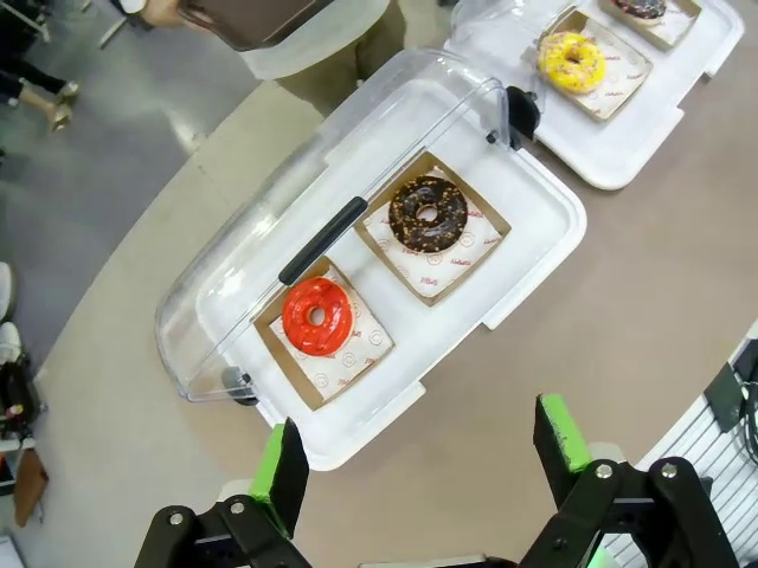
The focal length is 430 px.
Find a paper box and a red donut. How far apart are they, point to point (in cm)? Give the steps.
Paper box: at (430, 277), depth: about 50.6 cm
Red donut: at (316, 340), depth: about 48.6 cm
Gap across the image: about 15.1 cm
Depth gap = 50.6 - 48.6 = 2.0 cm
Straight-line distance = sqrt(gap across the image^2 + depth gap^2) = sqrt(15.1^2 + 2.0^2) = 15.2 cm
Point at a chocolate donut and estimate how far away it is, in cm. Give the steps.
Position in the image: (422, 236)
Opposite edges: (401, 187), (456, 242)
Span in pixels = sqrt((456 - 401)^2 + (242 - 187)^2) = 78 px
Physical span: about 9.5 cm
Depth = focal length * physical span / span in pixels = 430 * 9.5 / 78 = 52.4 cm
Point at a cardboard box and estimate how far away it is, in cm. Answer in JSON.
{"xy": [422, 162], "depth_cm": 52.0}
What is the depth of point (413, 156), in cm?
51.9
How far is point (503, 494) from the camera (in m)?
0.465
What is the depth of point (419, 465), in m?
0.481
